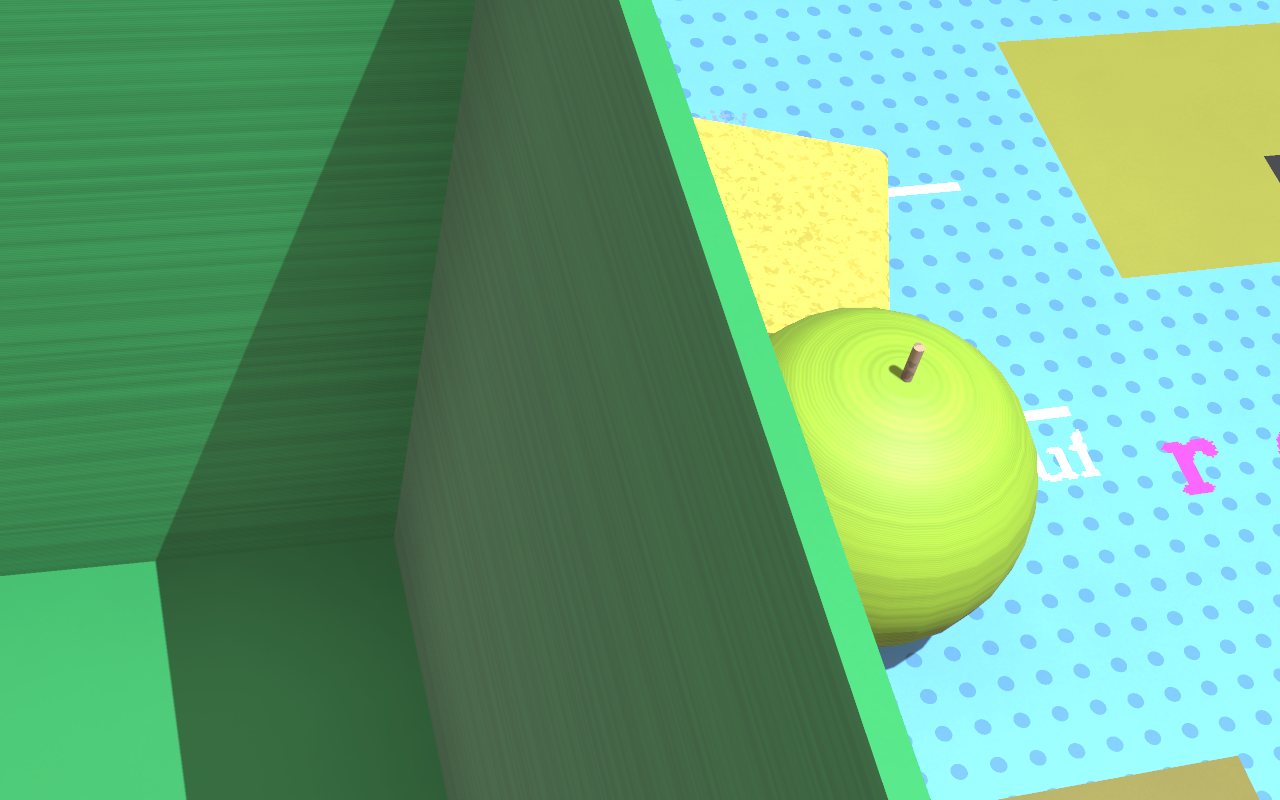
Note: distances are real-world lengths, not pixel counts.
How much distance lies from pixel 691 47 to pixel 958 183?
0.084 meters

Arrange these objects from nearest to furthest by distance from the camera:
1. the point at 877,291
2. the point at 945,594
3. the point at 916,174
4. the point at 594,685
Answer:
the point at 594,685, the point at 945,594, the point at 877,291, the point at 916,174

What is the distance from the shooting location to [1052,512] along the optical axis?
539mm

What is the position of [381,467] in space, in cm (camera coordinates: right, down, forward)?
(-5.5, 1.4, 47.5)

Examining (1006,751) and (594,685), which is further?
(1006,751)

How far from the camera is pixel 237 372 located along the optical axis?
17.26 inches

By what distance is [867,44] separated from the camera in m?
0.636

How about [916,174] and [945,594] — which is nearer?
[945,594]

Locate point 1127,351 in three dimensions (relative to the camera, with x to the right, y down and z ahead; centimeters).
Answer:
(12.7, -1.3, 57.8)

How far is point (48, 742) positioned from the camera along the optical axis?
451 millimetres

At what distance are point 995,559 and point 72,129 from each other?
0.690 feet

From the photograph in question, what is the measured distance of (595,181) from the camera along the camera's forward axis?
0.312 meters

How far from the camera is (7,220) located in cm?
39.1

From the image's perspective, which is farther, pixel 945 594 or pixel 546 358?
pixel 945 594

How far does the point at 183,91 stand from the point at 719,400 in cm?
15.0

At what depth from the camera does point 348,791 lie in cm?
45.6

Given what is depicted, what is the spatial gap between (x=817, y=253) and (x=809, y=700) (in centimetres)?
29.4

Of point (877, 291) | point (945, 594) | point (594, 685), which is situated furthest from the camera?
point (877, 291)

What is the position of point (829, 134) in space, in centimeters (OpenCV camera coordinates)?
(5.2, -7.3, 61.0)

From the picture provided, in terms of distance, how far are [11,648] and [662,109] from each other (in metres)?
0.242

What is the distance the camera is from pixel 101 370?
428 mm

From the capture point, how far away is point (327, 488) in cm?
47.6

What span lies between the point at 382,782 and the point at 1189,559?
0.206m
